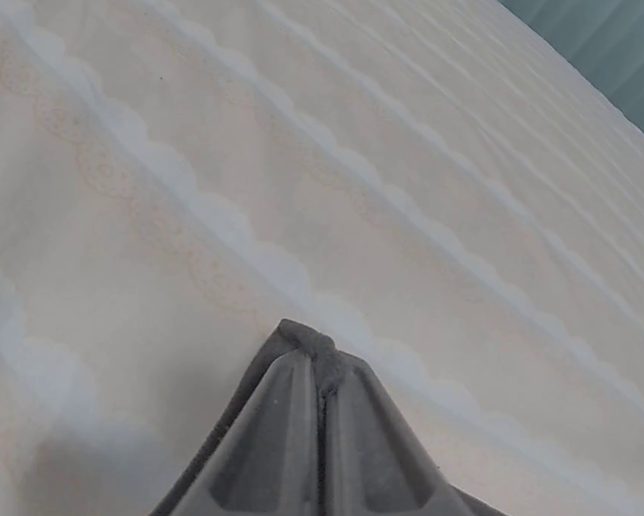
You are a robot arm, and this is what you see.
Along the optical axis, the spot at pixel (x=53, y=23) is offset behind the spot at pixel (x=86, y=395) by 1.6 inches.
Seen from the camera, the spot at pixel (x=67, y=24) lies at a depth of 5.5 inches.
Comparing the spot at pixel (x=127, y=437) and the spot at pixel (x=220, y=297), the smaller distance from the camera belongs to the spot at pixel (x=127, y=437).
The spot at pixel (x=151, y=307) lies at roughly 4.5 inches from the camera.
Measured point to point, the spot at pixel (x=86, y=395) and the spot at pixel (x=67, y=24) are 6.4 inches apart.
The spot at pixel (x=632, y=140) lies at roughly 26.2 inches from the camera.
